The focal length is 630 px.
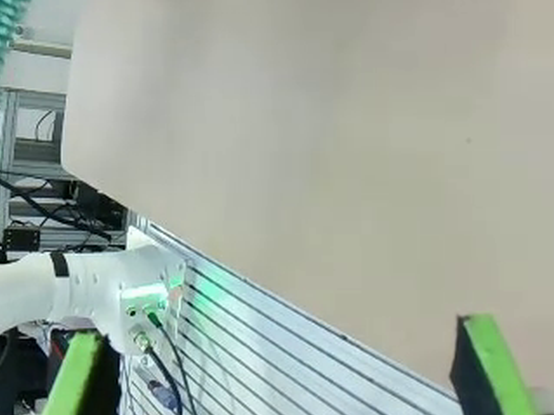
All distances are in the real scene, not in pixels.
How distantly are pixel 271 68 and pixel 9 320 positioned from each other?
61.2 centimetres

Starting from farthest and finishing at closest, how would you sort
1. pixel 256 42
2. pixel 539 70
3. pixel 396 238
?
pixel 256 42 → pixel 396 238 → pixel 539 70

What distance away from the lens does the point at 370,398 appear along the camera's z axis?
0.697 m

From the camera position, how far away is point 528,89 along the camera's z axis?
15.17 inches

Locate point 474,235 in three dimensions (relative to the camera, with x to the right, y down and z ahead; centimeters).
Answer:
(13.9, 2.1, 42.3)

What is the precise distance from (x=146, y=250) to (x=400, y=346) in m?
0.708

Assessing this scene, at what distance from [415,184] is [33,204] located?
2.288 metres

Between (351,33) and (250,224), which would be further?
(250,224)

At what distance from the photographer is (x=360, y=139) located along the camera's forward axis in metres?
0.514

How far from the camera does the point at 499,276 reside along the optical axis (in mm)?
405

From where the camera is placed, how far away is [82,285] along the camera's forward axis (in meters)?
0.994

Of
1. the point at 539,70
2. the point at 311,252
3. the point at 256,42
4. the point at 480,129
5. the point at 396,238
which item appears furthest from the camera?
the point at 256,42

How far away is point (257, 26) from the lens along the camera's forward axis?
63.5 centimetres

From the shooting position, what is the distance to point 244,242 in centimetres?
65.2

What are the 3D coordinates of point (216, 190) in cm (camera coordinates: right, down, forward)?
(-6.8, -1.9, 69.6)

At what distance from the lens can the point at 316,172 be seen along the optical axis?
1.834 ft

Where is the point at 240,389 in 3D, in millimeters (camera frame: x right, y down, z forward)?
(-53, 274, 907)

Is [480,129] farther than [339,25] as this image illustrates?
No

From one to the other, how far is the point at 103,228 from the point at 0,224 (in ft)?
1.568

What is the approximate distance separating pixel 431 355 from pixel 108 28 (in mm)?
784

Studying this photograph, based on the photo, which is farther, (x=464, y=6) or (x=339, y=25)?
(x=339, y=25)

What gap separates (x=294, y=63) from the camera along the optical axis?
58.8 centimetres

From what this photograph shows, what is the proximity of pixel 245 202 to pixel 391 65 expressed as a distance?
0.232 metres
